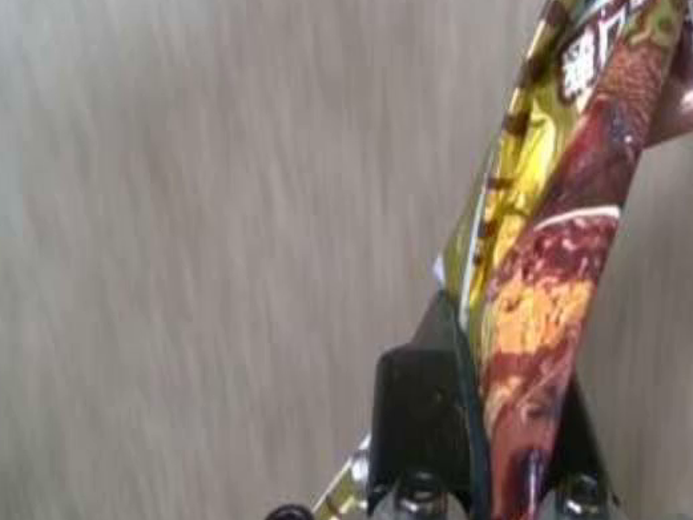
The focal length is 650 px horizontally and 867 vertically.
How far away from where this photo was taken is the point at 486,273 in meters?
0.121

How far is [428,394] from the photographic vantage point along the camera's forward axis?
115mm

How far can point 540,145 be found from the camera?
0.386 ft

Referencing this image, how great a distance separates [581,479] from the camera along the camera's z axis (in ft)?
0.313

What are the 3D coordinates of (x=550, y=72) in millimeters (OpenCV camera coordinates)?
(39, -27, 122)

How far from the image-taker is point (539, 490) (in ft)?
0.315

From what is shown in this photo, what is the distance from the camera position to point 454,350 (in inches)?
4.83

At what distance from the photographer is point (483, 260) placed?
0.406 ft

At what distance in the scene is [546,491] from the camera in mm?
97
